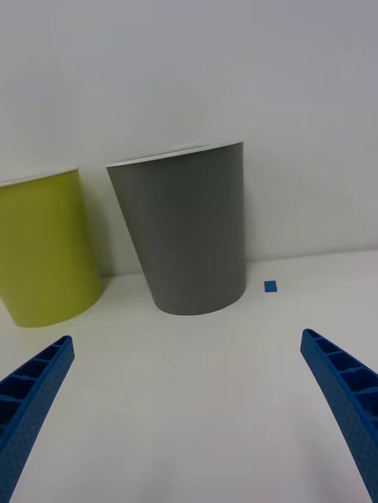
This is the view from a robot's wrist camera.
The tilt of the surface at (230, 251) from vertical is 5°.
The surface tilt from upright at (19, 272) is 4°.
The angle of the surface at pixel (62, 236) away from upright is 7°.
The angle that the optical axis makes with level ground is 20°.
